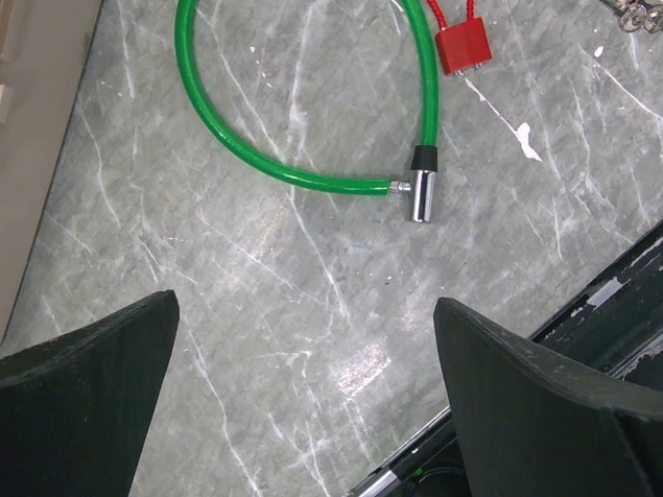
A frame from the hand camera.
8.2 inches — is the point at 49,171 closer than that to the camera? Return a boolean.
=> false
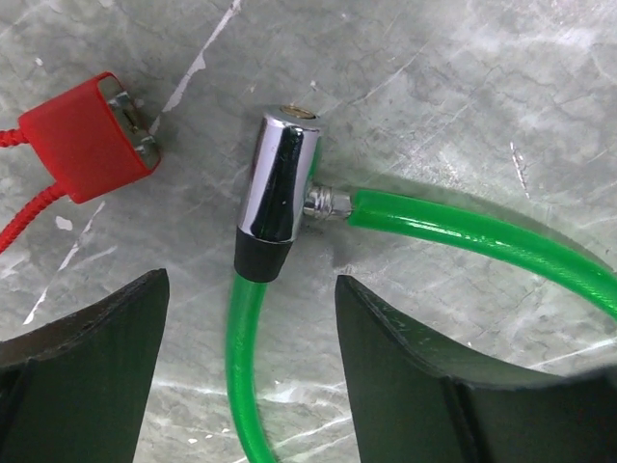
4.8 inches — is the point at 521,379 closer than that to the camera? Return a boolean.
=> true
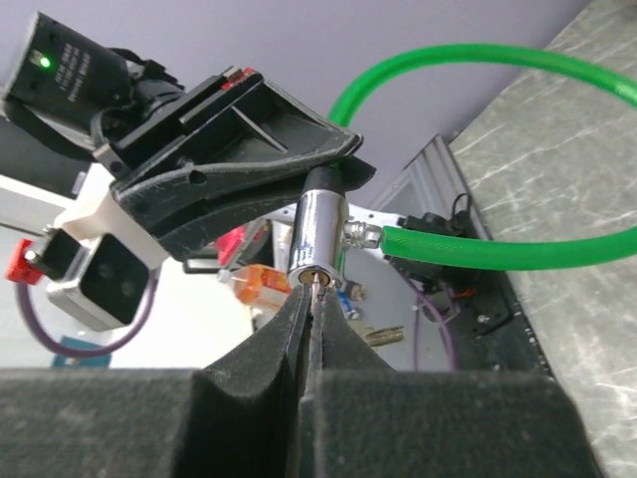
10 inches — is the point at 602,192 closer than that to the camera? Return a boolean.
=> false
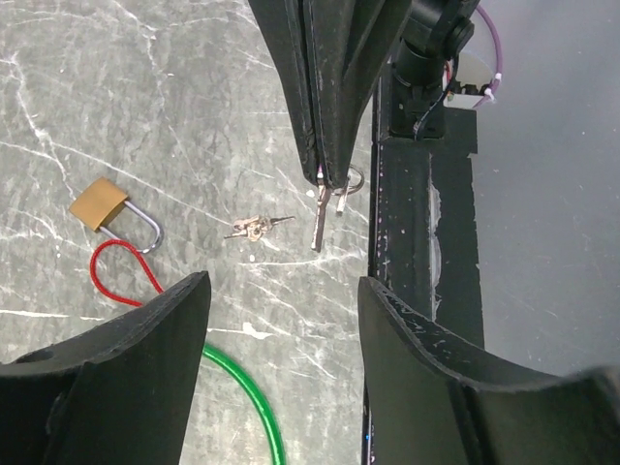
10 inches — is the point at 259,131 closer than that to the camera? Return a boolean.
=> false
